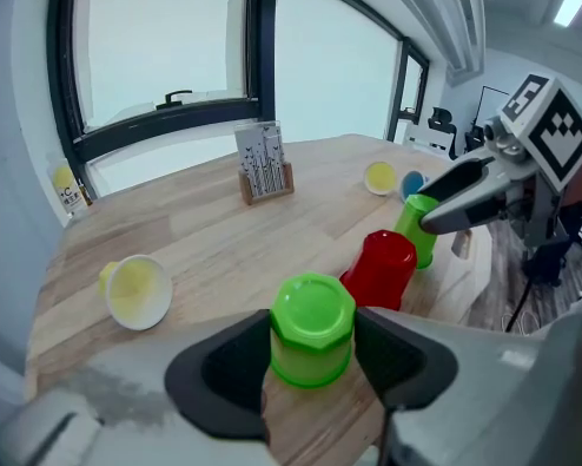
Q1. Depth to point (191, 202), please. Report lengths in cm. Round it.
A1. 35 centimetres

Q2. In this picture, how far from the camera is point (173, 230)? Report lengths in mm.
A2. 281 millimetres

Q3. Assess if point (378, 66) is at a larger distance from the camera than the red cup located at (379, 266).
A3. Yep

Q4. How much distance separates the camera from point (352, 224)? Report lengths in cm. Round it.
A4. 28 centimetres

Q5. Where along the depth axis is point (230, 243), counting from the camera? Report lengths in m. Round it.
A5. 0.26 metres

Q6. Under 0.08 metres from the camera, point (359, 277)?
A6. Nope

